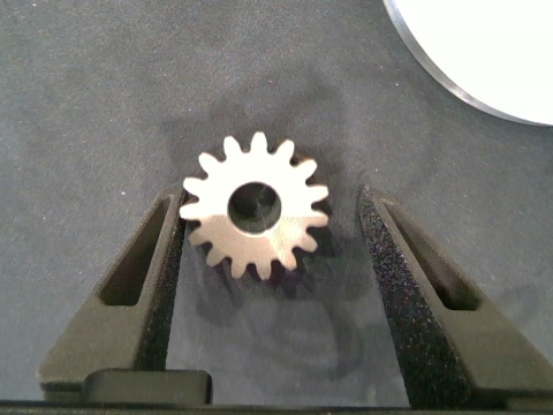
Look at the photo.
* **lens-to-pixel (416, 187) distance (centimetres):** 13.7
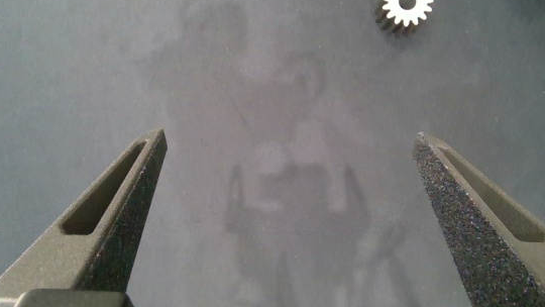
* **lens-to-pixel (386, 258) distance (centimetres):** 30.9
